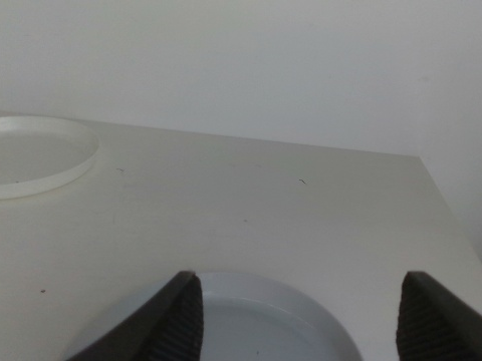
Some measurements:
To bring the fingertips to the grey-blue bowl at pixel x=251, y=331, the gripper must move 2.8 centimeters left, 14.2 centimeters down and 16.5 centimeters forward.
